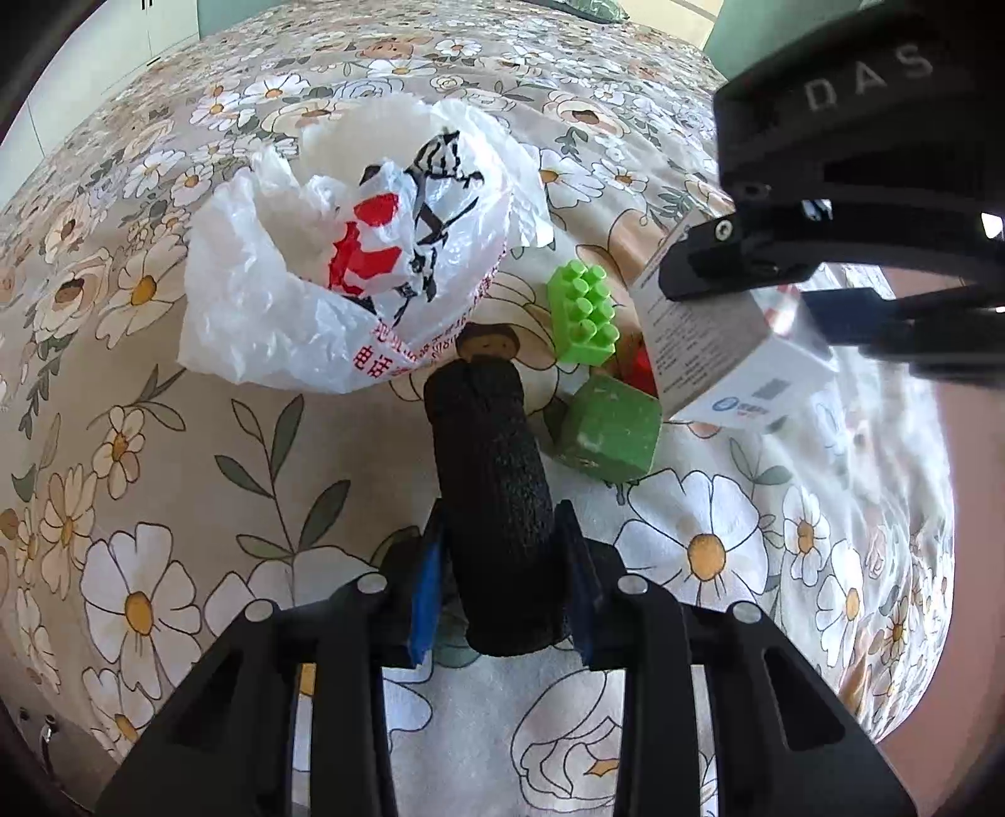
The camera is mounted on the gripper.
### Determine the physical width of the green block at [581, 301]. In millimeters, please. Roughly is fine.
My estimate is 27 mm.

### How far from the camera would you say the white plastic bag is? In millimeters, please. Roughly is fine.
The camera is 95 mm from the white plastic bag.

### Report the depth value at the green block at [581, 301]. In millimeters, please. Roughly is fine.
Close to 150 mm.

